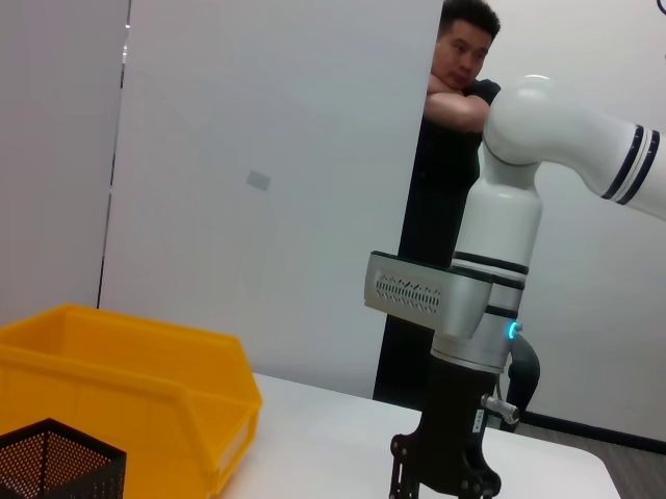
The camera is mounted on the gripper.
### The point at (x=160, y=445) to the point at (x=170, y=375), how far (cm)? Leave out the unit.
12.7

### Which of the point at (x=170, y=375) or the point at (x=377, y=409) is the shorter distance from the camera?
point at (x=170, y=375)

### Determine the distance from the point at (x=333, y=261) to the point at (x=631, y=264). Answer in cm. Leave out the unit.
203.4

